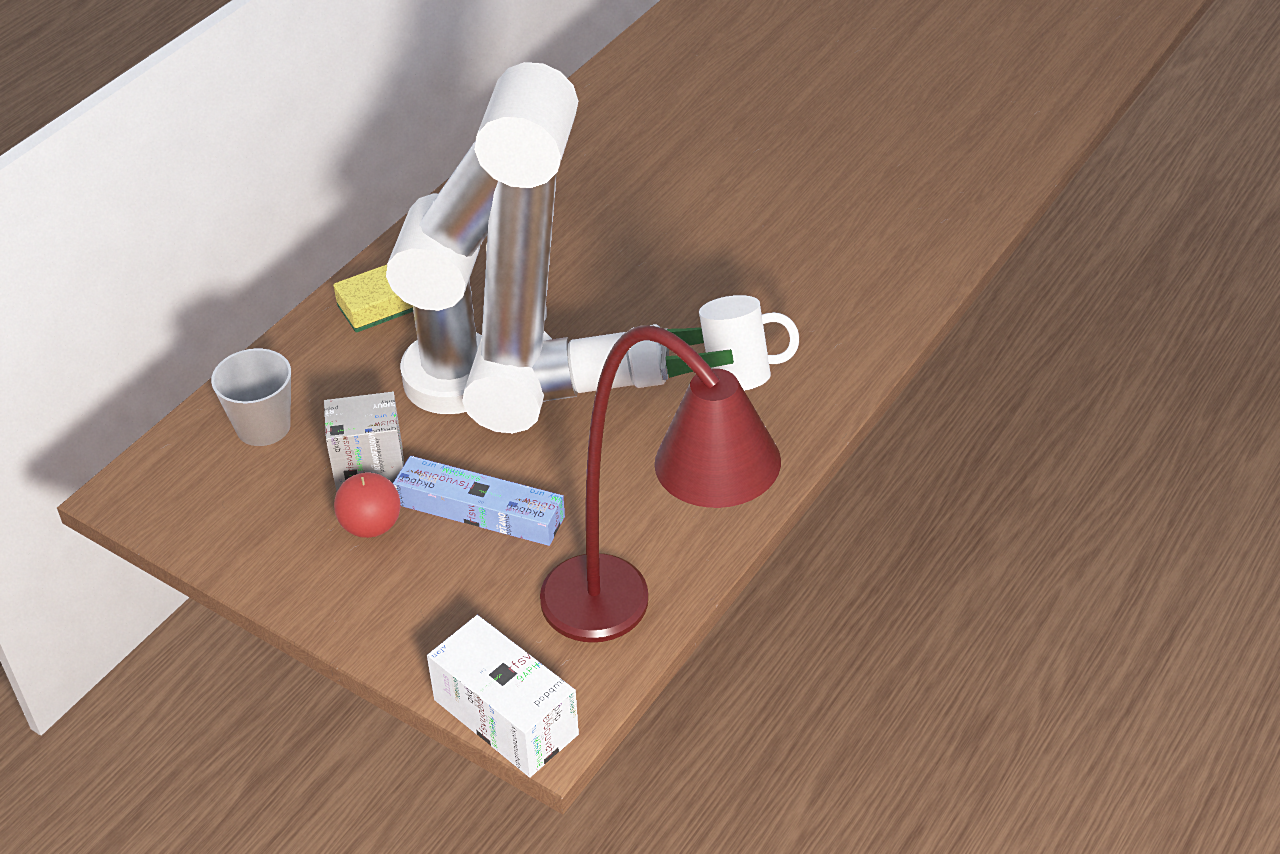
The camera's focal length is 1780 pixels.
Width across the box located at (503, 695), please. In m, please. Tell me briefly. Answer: I'd put it at 0.09 m.
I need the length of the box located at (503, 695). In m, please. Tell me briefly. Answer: I'd put the box located at (503, 695) at 0.15 m.
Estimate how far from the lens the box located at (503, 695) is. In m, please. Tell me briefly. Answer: The box located at (503, 695) sits about 1.65 m away.
